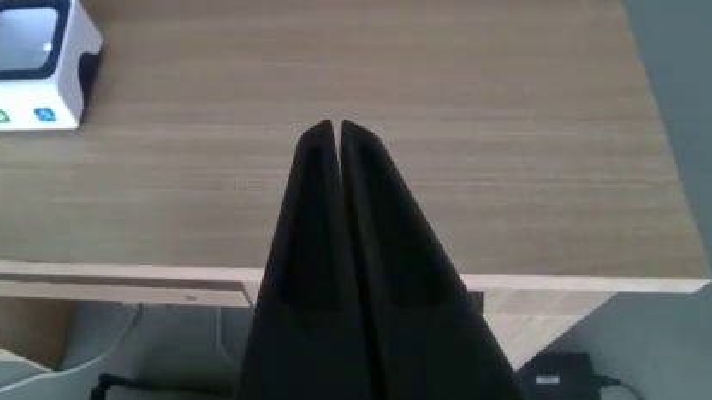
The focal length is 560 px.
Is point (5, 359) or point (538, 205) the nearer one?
point (538, 205)

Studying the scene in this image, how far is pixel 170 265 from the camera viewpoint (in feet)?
1.322

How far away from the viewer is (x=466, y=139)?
1.520 ft

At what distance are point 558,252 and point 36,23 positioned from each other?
18.31 inches

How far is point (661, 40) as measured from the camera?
4.659 ft

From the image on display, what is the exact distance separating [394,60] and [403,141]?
0.088 meters

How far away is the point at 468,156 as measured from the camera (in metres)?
0.456

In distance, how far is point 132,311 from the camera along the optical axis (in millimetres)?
1086

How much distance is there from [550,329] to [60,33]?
54.9 cm

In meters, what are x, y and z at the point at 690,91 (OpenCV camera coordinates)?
(0.762, -0.253, 1.362)

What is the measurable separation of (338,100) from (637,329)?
87.6 cm

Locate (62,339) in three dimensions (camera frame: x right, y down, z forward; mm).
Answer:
(-585, 280, 1063)

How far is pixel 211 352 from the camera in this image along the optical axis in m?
1.051

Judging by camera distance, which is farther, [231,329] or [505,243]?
[231,329]

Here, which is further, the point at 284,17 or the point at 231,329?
the point at 231,329

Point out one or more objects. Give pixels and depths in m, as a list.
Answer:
- scanner (28, 65): 0.433 m

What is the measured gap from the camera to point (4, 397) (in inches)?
39.65

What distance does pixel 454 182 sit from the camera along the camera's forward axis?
0.445 meters
